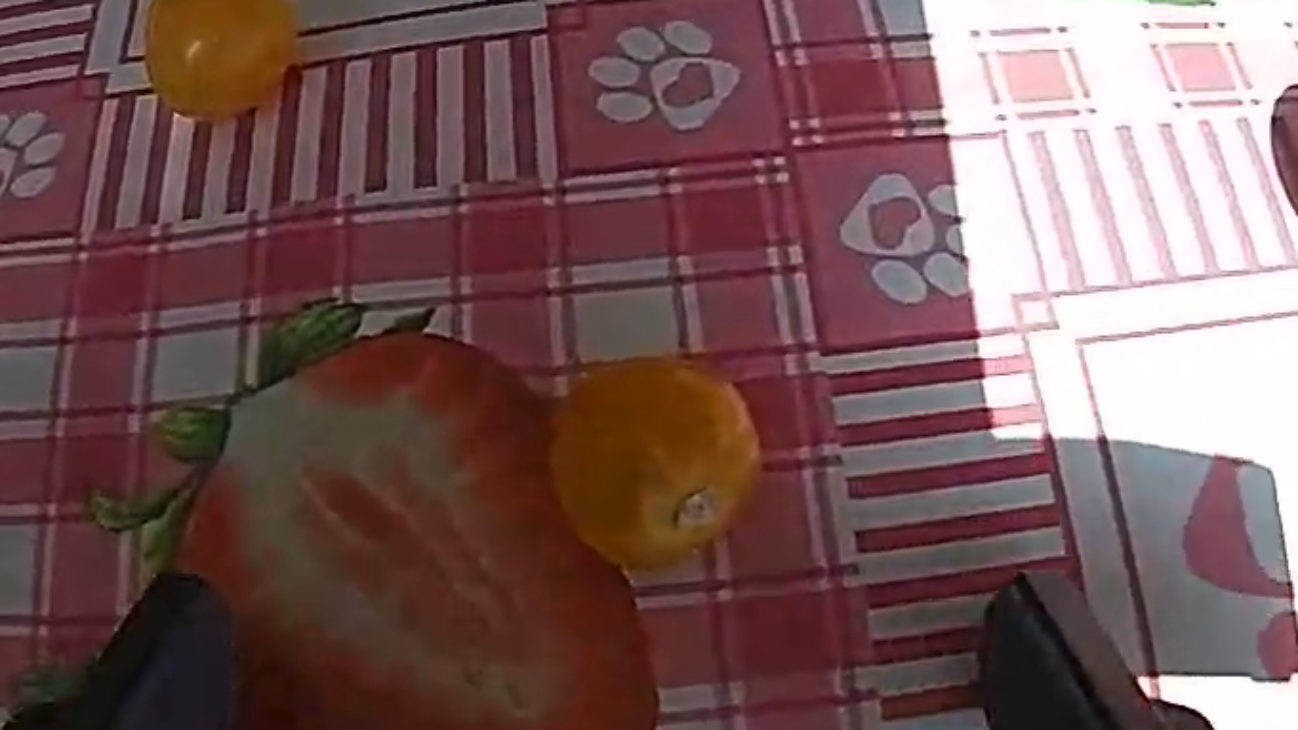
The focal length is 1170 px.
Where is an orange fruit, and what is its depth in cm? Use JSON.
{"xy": [649, 443], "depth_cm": 11.5}
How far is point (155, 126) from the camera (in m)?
0.159
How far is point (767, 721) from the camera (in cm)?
11.6
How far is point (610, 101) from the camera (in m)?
0.155
